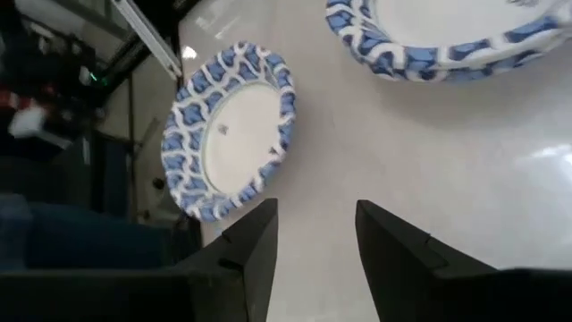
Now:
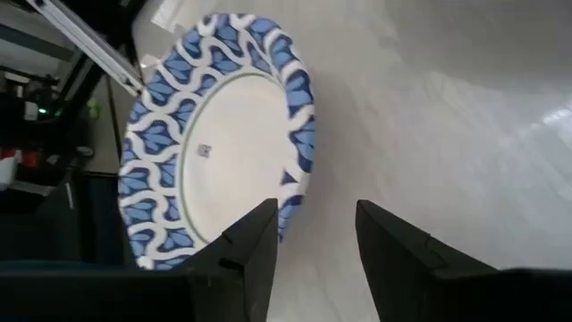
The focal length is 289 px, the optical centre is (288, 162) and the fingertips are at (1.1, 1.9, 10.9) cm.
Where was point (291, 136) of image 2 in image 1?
[278, 128]
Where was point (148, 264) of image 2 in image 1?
[178, 195]
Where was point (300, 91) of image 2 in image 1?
[288, 104]
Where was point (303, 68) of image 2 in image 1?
[293, 91]
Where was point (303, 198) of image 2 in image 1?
[281, 164]
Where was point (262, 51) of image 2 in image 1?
[272, 73]
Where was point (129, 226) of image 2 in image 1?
[166, 170]
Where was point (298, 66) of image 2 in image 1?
[290, 89]
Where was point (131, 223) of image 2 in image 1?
[168, 168]
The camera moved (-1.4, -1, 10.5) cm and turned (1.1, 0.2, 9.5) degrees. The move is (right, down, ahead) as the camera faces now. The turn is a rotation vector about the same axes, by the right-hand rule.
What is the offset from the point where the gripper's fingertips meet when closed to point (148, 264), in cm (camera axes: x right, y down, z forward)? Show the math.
Match in image 1: (178, 195)
Lens distortion: small
Without the rotation = (178, 195) rotated by (-1.1, -0.2, -9.5) degrees = (184, 219)
Parallax in y = 219 - 264 = -45 px
Pixels from centre = 219 - 162 = 57 px
Depth = (focal length · move down - pixels from centre · move ahead) / parallax = (289 · (-1) - 57 · 10.5) / (-45) = (-289 - 598.5) / (-45) = -887.5 / (-45) = 19.7 cm
Right of the camera = (x - centre x) · depth / focal length = (148 - 288) · 19.7 / 289 = -9.5 cm
Down from the camera = (y - centre y) · depth / focal length = (264 - 162) · 19.7 / 289 = 7.0 cm
From the fingertips = (right, down, depth) - fingertips = (-9.5, 7.0, 19.7) - (1.1, 1.9, 10.9) = (-10.6, 5.1, 8.8) cm
Between the fingers? no
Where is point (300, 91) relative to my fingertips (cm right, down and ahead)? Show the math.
Match in image 1: (288, 104)
Lens distortion: small
Without the rotation = (288, 104) rotated by (-1.1, -0.2, -9.5) degrees = (278, 111)
Parallax in x = 278 - 300 = -22 px
Pixels from centre = 278 - 288 = -10 px
Depth = (focal length · move right - pixels from centre · move ahead) / parallax = (289 · (-1.4) - (-10) · 10.5) / (-22) = (-404.6 - (-105)) / (-22) = -299.6 / (-22) = 13.6 cm
Right of the camera = (x - centre x) · depth / focal length = (300 - 288) · 13.6 / 289 = 0.6 cm
Down from the camera = (y - centre y) · depth / focal length = (91 - 162) · 13.6 / 289 = -3.3 cm
From the fingertips = (right, down, depth) - fingertips = (0.6, -3.3, 13.6) - (1.1, 1.9, 10.9) = (-0.5, -5.2, 2.7) cm
Between the fingers? no
